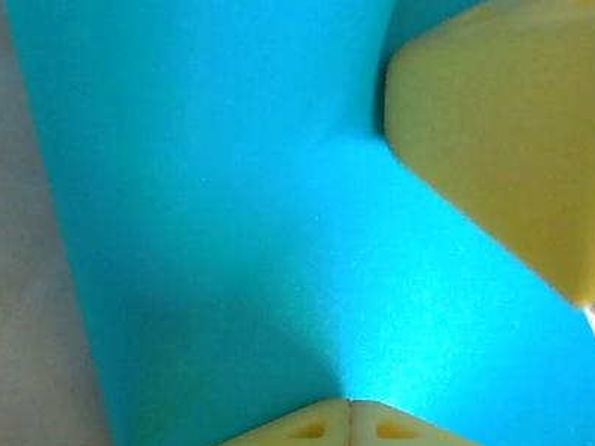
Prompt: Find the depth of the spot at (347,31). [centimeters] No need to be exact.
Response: ~7 centimeters.

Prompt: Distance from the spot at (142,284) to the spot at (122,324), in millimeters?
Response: ~5 millimeters.

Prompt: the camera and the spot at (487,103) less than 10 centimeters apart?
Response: Yes.

